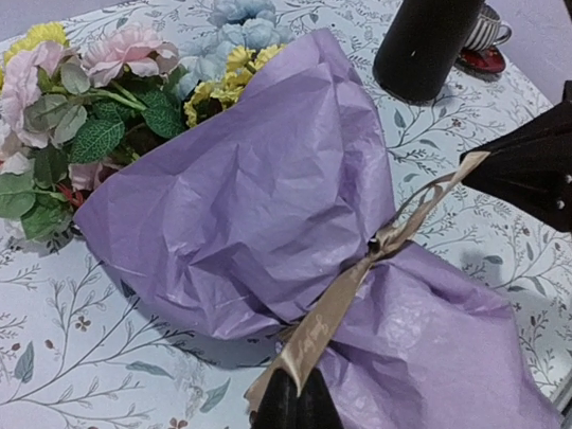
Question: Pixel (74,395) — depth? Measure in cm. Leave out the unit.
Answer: 20.7

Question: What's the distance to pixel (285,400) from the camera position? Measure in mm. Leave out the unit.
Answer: 76

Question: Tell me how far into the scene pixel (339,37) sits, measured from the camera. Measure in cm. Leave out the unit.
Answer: 46.6

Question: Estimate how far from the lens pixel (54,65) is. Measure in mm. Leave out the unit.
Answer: 194

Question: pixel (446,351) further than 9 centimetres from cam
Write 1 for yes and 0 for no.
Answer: 1

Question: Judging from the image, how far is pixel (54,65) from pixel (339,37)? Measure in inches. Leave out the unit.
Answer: 15.3

